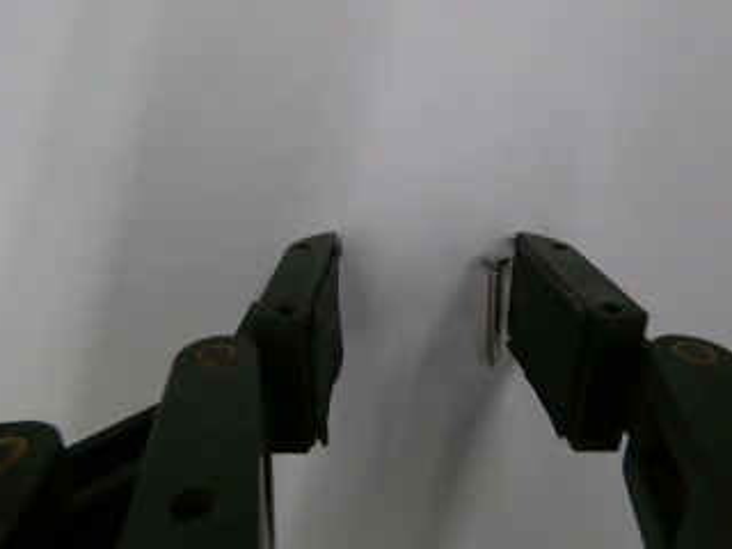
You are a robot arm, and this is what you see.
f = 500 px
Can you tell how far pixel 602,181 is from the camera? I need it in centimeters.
The camera is 11.0 cm from pixel 602,181.
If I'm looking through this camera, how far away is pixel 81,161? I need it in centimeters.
I'd say 10.9 cm.
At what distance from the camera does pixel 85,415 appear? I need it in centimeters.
Somewhere near 11.2 cm.
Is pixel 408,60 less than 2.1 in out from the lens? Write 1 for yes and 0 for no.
0
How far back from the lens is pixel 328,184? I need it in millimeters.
The camera is 110 mm from pixel 328,184.
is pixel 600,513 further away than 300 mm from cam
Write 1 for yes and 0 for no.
0
